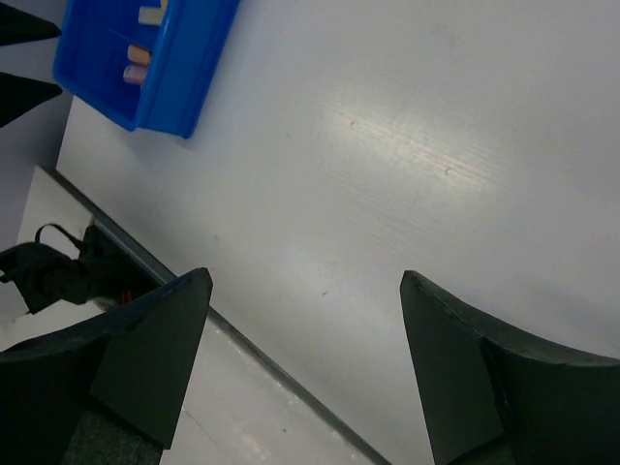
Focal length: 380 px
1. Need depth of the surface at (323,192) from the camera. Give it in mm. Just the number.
405
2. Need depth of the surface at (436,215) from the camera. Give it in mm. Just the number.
347
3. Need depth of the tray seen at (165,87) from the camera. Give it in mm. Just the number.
429
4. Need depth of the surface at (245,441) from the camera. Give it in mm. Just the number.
466
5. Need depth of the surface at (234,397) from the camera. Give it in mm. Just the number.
471
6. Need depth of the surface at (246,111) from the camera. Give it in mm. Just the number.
451
